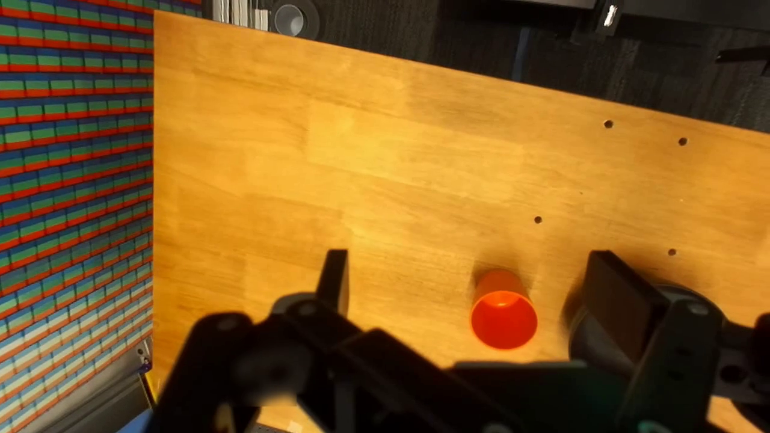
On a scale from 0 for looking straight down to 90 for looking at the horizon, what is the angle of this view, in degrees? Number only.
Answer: 22
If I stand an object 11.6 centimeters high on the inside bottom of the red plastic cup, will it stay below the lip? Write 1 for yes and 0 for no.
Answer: 0
